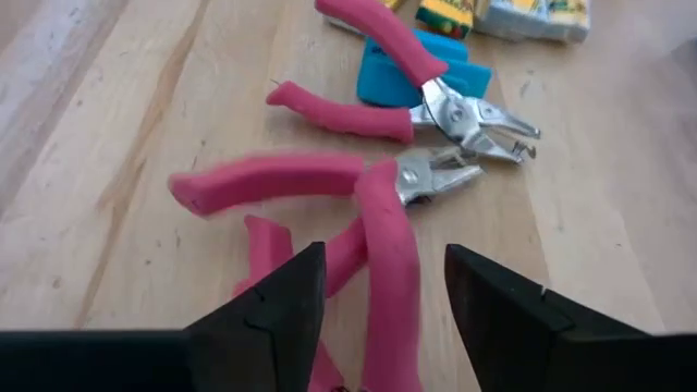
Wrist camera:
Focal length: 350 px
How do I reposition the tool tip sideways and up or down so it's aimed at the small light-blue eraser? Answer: 0.005 m to the right, then 0.047 m up
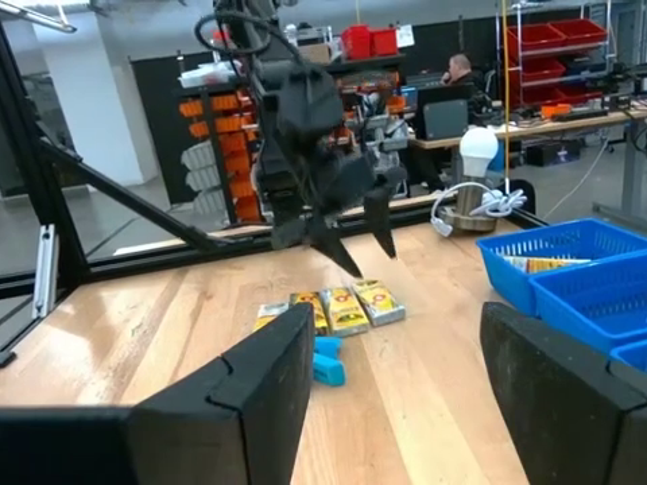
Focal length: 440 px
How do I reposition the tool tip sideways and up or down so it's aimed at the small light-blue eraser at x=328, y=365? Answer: 0.035 m to the left, then 0.176 m down
